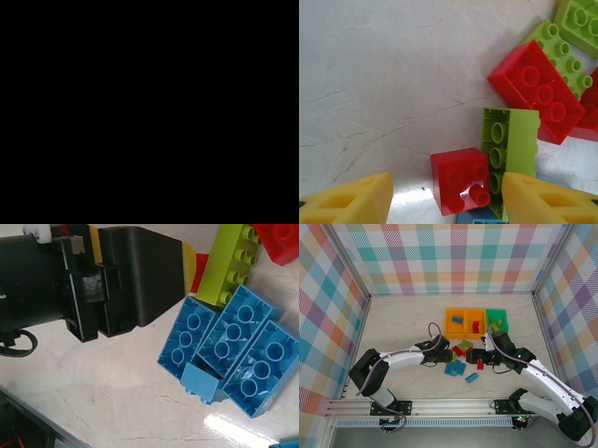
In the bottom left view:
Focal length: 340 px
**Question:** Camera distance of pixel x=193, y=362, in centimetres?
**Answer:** 26.1

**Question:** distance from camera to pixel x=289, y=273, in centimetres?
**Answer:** 23.7

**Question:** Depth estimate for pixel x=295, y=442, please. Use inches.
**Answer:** 8.6

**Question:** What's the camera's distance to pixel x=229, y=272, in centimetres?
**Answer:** 24.0

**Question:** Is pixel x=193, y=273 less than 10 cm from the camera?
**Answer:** no

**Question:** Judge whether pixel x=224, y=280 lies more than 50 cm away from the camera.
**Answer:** no

